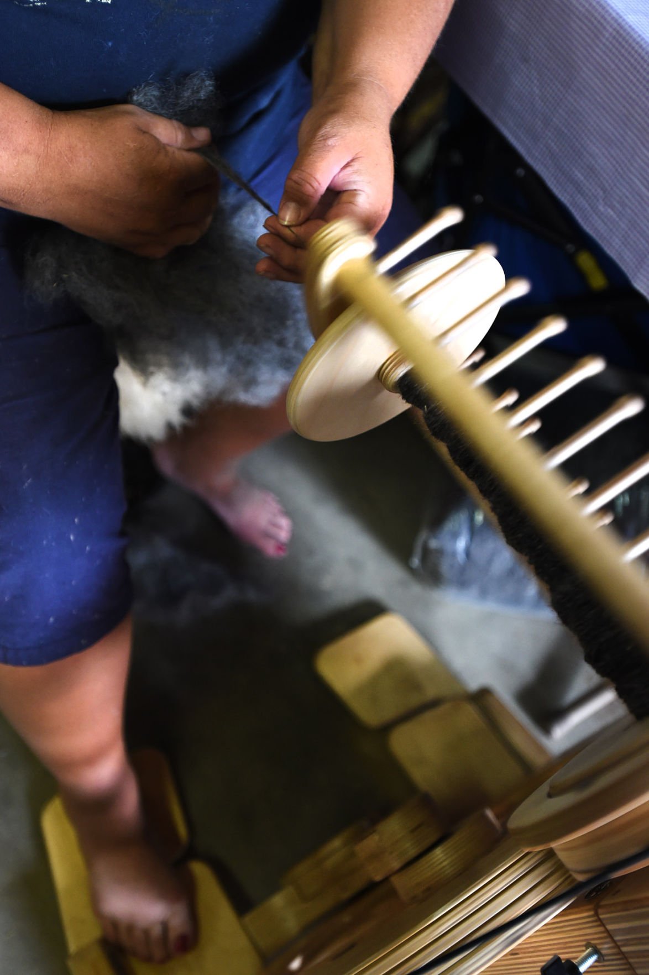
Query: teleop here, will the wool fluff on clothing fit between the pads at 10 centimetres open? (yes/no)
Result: no
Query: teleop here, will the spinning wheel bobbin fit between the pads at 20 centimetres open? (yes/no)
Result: yes
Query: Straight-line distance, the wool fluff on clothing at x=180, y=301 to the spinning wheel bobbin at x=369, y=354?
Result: 22 centimetres
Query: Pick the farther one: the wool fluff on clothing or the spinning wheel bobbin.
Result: the wool fluff on clothing
